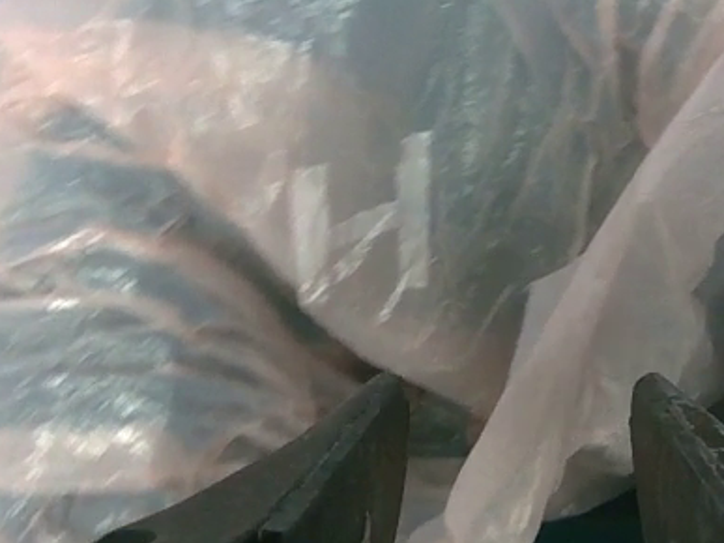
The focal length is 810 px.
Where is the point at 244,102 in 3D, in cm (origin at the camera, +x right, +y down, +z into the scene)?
(-2.8, -4.1, 20.8)

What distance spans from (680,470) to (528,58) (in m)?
0.124

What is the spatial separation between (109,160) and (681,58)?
0.140 metres

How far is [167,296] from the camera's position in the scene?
0.697 ft

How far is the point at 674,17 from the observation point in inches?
6.95

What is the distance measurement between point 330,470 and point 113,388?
4.74 inches

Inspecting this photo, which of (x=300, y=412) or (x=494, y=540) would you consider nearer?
(x=494, y=540)

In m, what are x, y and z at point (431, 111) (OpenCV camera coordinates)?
(0.018, -0.040, 0.204)

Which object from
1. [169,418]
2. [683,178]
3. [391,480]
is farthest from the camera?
[169,418]

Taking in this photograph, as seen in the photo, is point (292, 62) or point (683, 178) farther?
point (292, 62)

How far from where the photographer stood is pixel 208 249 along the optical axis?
22.3cm

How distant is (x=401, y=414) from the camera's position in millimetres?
141

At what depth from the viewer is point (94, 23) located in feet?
0.700

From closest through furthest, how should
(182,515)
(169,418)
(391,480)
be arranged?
(182,515), (391,480), (169,418)

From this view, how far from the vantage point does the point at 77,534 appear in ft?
0.632

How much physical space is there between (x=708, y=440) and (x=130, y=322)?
14.8cm

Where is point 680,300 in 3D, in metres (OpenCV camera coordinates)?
(0.069, 0.006, 0.167)

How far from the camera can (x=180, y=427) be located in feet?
0.669

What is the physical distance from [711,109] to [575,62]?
1.73 inches

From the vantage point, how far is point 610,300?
0.540 feet

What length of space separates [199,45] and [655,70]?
0.110 meters

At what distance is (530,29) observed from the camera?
0.191 meters

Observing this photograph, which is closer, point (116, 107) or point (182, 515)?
point (182, 515)
